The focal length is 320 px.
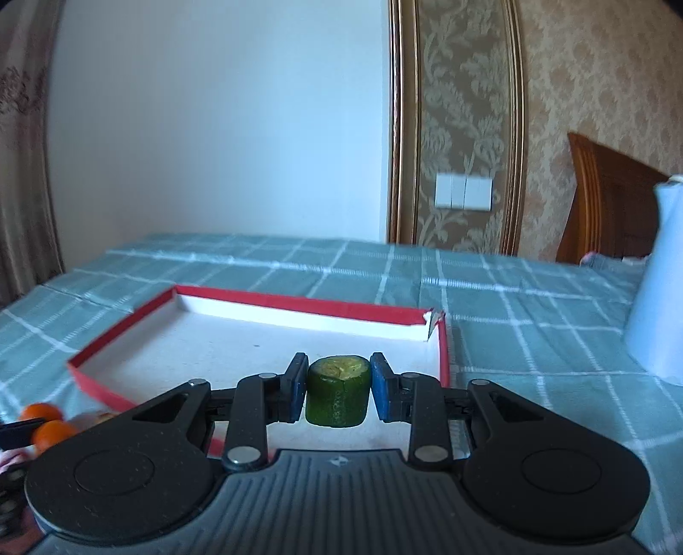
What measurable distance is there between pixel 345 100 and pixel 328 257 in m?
0.523

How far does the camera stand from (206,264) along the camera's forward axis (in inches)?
21.11

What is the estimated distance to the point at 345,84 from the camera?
770 millimetres

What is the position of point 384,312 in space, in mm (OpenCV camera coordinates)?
(47, 28, 322)

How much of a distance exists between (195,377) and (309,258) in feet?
1.103

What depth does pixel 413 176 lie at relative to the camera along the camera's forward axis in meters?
0.788

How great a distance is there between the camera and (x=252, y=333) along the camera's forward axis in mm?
330

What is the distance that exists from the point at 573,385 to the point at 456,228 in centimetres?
67.3

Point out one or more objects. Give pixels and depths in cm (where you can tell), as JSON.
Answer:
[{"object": "red tray", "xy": [444, 350], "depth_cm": 25.3}, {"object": "white kettle", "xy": [658, 290]}, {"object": "green cut fruit chunk", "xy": [337, 397]}]

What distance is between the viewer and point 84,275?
49.1 centimetres

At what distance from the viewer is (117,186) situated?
2.769 ft

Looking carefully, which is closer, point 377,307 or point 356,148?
point 377,307

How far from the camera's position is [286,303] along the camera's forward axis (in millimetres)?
344

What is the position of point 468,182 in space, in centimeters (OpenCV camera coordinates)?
(36.1, -28.1, 80.2)

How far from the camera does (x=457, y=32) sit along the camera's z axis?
0.634 meters

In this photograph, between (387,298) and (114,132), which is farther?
(114,132)

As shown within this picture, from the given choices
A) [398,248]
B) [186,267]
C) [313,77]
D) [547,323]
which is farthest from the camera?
[313,77]

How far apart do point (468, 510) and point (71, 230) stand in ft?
4.408
